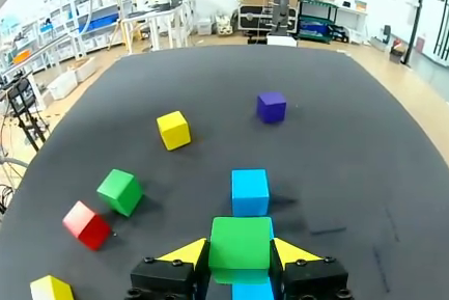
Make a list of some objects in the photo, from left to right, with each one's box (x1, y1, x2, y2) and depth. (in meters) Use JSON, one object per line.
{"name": "red cube", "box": [63, 201, 111, 250], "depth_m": 0.145}
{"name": "yellow cube", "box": [157, 111, 191, 151], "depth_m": 0.236}
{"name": "blue cube", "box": [231, 169, 270, 217], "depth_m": 0.176}
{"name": "purple cube", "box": [257, 92, 286, 124], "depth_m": 0.273}

